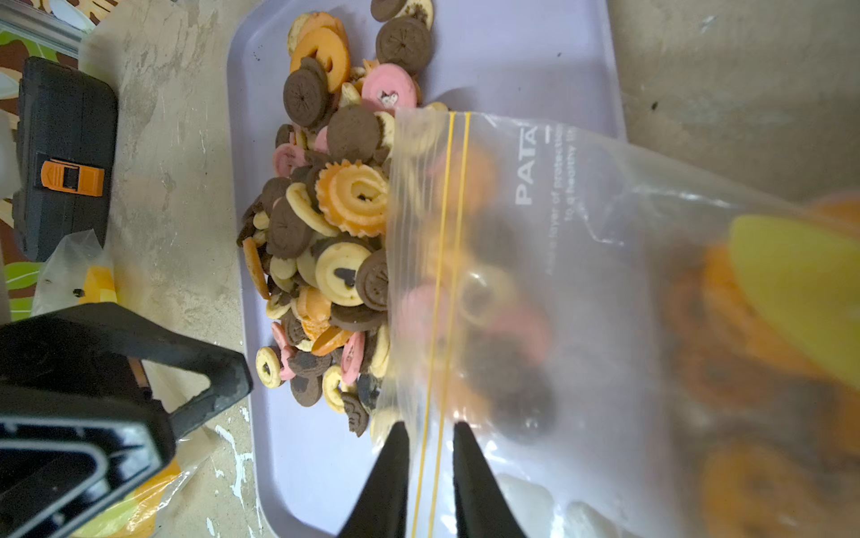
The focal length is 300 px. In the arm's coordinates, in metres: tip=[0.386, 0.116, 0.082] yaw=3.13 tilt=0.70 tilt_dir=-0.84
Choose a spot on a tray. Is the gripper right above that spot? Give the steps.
Tray: at (521, 62)
Spot straight below the gripper: (477, 395)
Error right in the image ≈ 0.014 m
Error up in the image ≈ 0.146 m
Image right, in the arm's axes = (cos(yaw), sin(yaw)) = (cos(3.13), sin(3.13)) = (-1.000, 0.012)
Image up, in the arm's axes = (-sin(yaw), cos(yaw)) = (-0.012, -1.000)
Move = error right × image right + error up × image up = 0.014 × (-1.000, 0.012) + 0.146 × (-0.012, -1.000) = (-0.016, -0.146) m
Target = tip + move = (0.386, 0.116) + (-0.016, -0.146) = (0.370, -0.030) m
Length of the move = √((-0.016)² + (-0.146)²) = 0.147 m
Lined up (within 0.02 m)? 0.147 ≥ 0.02, so no
